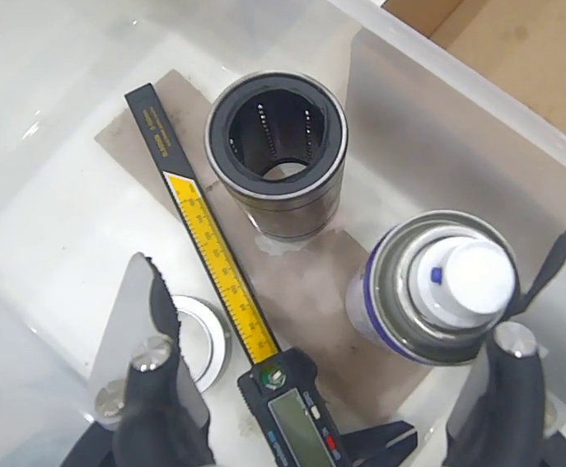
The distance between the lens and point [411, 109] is 142 millimetres.
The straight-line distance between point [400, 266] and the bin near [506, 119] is 60 millimetres.
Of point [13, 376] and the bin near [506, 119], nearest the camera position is the bin near [506, 119].
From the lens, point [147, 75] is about 233 millimetres away.
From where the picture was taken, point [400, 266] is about 93 millimetres away.
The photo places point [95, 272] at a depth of 213 millimetres.
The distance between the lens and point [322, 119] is 144 millimetres.
